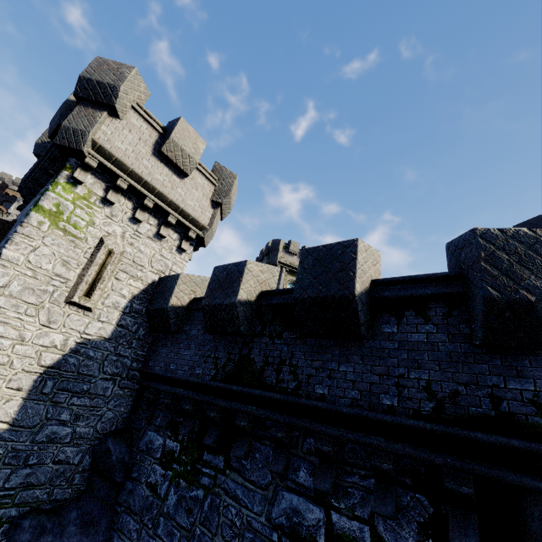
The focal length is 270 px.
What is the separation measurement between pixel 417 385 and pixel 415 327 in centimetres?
96

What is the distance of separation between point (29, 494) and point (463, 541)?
9143 mm

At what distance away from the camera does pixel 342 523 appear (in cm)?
442

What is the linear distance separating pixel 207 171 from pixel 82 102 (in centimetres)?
472

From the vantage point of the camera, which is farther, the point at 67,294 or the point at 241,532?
the point at 67,294

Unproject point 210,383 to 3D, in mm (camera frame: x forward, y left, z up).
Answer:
(6809, 1521, -2819)

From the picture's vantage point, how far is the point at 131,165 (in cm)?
916

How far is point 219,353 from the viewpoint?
7.20m

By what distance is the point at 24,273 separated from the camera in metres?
7.04

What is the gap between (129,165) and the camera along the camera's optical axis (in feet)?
29.6

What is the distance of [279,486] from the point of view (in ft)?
17.2

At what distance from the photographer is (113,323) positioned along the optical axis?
8562mm

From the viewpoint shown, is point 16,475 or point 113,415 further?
point 113,415

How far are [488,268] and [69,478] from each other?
35.3ft

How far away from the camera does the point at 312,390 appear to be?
523 centimetres

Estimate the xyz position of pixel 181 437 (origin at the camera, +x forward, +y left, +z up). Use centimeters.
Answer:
(726, 239, -446)

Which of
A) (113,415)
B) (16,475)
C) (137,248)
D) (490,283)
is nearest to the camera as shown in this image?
(490,283)

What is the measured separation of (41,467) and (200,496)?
168 inches

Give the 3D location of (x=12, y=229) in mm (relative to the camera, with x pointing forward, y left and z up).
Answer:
(8047, 7682, 1245)

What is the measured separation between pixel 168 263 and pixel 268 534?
837 centimetres

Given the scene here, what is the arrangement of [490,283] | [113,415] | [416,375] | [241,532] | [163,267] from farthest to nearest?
[163,267] > [113,415] > [241,532] > [416,375] > [490,283]

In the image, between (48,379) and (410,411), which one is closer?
(410,411)

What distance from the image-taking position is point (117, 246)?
882cm
